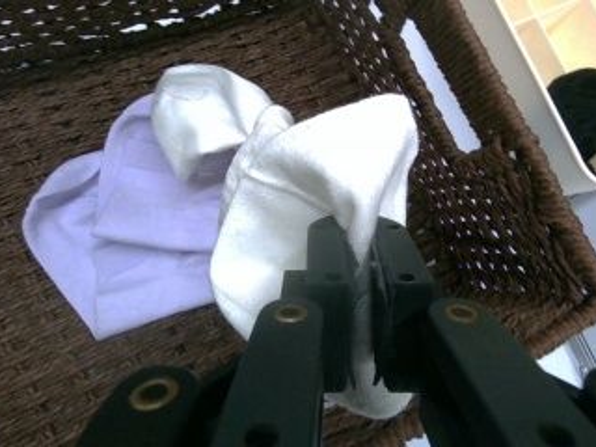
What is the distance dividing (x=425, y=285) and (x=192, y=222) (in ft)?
0.595

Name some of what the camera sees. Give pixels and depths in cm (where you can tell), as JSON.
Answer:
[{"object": "pale lilac cloth", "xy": [125, 231], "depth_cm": 22.7}, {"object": "white cloth", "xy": [311, 196]}, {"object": "dark brown woven wicker basket", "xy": [514, 215], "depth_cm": 20.3}]

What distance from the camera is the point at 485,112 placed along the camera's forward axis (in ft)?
0.625

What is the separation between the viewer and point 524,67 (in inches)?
9.65

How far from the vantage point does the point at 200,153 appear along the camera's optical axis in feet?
0.647

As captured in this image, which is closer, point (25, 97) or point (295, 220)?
point (295, 220)

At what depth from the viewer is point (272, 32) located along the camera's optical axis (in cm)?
28.8

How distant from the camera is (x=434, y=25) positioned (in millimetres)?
194

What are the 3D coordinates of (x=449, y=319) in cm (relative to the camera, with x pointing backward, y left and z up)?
(-6.9, -2.7, -1.7)

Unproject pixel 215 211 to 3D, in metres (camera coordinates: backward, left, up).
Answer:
(-0.240, 0.049, 0.007)

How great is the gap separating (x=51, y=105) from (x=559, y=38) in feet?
1.278

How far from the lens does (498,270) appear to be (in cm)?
23.5

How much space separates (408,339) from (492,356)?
0.020m

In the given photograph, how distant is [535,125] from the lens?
0.843ft

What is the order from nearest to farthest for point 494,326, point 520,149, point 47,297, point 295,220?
point 494,326 → point 295,220 → point 520,149 → point 47,297

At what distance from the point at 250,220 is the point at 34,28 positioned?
204mm

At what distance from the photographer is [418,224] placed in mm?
286

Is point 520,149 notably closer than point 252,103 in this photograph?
Yes
